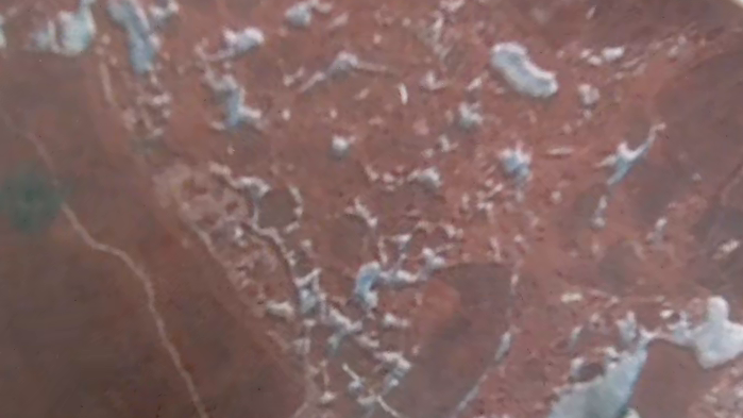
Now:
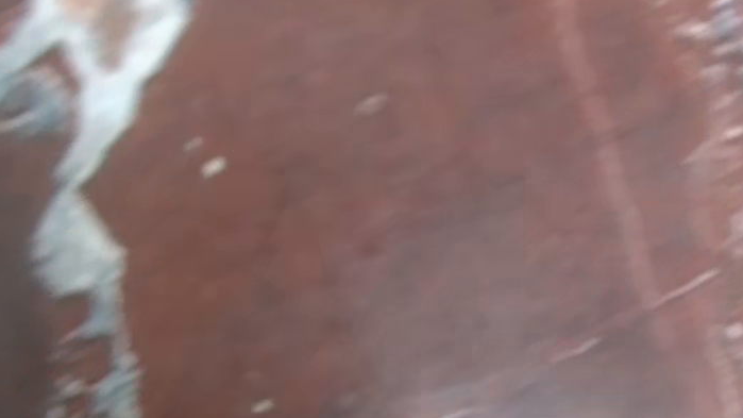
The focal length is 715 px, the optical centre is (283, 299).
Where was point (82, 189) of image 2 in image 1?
out of view
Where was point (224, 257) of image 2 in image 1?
out of view
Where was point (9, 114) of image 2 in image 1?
out of view
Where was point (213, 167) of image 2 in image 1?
out of view
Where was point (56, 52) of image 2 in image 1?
out of view
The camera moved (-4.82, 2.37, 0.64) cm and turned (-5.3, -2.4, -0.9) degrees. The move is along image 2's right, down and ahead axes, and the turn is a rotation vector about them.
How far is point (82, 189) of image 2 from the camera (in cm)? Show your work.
Same point in image 1: out of view, so can't triangulate
Estimated depth ≈ 8.6 cm
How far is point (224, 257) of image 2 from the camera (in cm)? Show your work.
Same point in image 1: out of view, so can't triangulate
Estimated depth ≈ 8.9 cm
